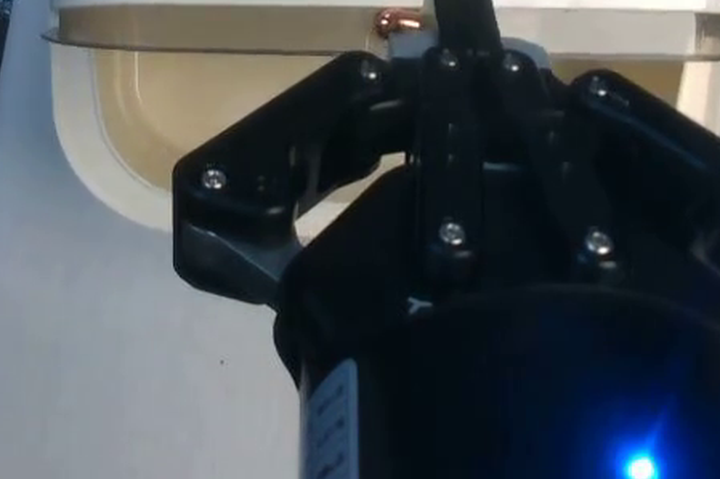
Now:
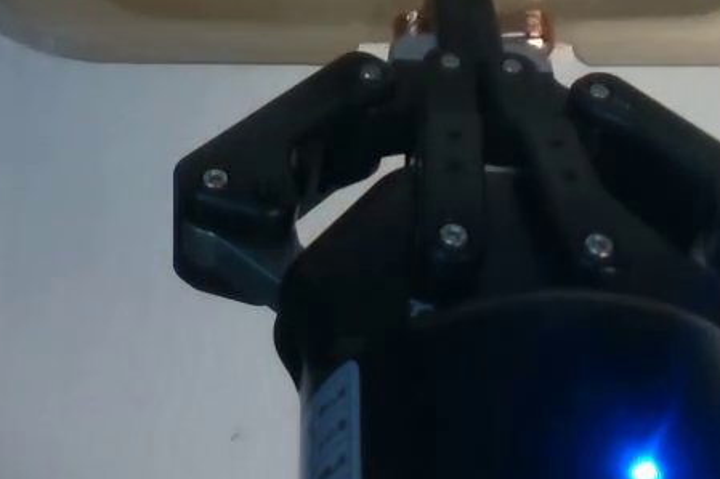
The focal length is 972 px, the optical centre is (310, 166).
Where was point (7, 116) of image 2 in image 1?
[51, 322]
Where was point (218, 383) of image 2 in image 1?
out of view
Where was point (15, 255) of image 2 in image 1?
[40, 453]
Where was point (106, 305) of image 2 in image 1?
out of view
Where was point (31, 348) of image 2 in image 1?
out of view
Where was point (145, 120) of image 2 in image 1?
[164, 326]
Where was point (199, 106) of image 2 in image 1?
[209, 314]
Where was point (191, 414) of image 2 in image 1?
out of view
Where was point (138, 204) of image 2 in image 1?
[152, 403]
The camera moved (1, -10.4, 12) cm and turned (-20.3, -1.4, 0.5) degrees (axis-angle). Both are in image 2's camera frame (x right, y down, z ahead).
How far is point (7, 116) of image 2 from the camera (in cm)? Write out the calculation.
Same point in image 1: (51, 322)
Lens distortion: small
With the camera's turn undone = (51, 322) rotated by (20.3, 1.4, -0.5) degrees = (75, -24)
Disparity in y = -24 - 116 = -140 px
Pixels from centre = -24 - 166 = -190 px
Depth = (focal length * move down - pixels from centre * move ahead) / disparity = (972 * (-10.4) - (-190) * 12) / (-140) = (-10108.8 - (-2280)) / (-140) = -7828.8 / (-140) = 55.9 cm
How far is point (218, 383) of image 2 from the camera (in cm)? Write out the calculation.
Same point in image 1: out of view, so can't triangulate
Depth ≈ 64.6 cm
